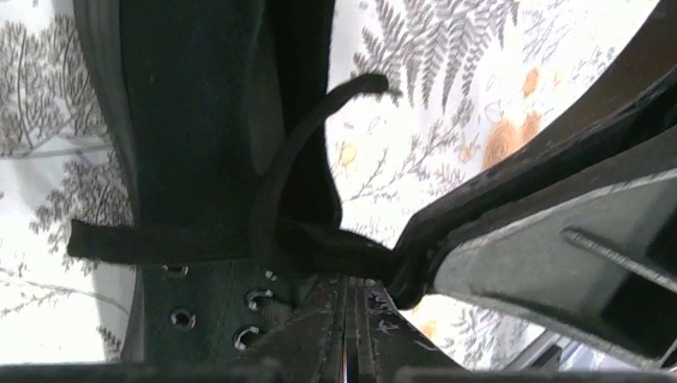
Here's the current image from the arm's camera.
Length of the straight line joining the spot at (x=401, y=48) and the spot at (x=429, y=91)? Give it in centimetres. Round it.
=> 4 centimetres
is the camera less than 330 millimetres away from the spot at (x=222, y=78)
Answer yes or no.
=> yes
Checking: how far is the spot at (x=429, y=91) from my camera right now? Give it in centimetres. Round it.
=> About 29 centimetres.
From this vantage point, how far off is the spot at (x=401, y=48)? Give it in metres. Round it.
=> Around 0.26 metres.
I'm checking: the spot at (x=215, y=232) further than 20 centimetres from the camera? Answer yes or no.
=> no
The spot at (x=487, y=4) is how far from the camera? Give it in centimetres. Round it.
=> 31 centimetres or so.
